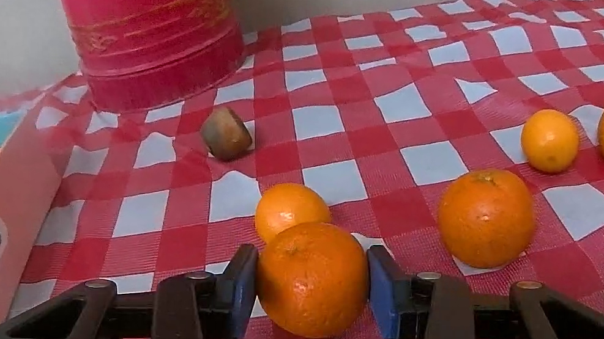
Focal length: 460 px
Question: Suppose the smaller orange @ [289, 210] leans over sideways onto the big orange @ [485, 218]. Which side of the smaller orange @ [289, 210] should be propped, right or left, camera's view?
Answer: Right

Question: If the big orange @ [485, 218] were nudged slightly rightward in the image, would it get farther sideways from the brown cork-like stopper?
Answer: Yes

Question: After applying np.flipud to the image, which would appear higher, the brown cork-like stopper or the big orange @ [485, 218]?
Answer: The big orange

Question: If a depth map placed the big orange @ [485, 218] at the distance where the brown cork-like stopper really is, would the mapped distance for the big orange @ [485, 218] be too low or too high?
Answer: Too high

